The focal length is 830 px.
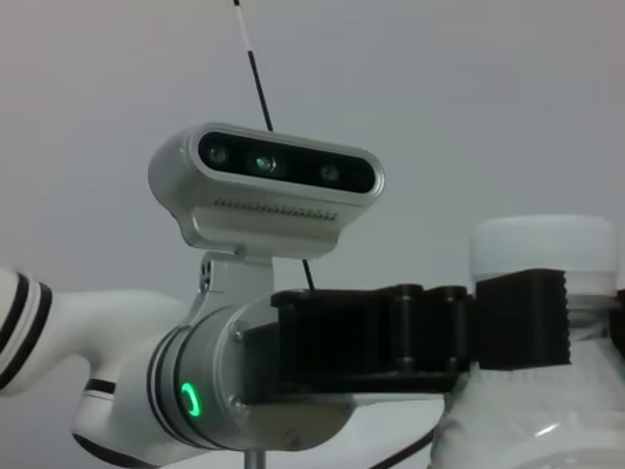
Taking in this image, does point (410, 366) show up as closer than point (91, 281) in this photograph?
Yes

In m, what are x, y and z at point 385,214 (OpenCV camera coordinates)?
(0.067, -0.018, 0.752)

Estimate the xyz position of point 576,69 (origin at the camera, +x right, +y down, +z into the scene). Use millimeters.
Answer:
(233, -146, 732)

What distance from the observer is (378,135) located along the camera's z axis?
73.8 cm

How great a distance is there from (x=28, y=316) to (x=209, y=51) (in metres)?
0.398

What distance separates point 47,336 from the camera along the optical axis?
373mm

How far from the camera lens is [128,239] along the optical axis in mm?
742

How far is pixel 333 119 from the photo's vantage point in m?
0.734

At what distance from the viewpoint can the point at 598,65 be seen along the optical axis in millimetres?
731

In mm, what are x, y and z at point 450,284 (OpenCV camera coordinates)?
(129, 47, 770)

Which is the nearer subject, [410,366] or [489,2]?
[410,366]

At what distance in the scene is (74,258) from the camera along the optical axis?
74.2 cm

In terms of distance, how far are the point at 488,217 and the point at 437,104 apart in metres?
0.113

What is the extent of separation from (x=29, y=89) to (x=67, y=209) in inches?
4.06

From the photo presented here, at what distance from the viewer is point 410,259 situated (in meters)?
0.762

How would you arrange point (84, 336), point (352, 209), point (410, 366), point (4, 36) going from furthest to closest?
point (4, 36), point (84, 336), point (352, 209), point (410, 366)

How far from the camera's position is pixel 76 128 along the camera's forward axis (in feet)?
2.368

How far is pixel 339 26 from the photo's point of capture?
2.357 feet

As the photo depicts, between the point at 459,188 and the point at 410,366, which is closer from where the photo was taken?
the point at 410,366

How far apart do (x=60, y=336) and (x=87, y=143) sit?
377 mm

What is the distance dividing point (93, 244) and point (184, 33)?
19.9 centimetres

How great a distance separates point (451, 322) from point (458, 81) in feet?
1.829

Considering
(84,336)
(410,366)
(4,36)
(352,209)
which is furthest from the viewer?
(4,36)
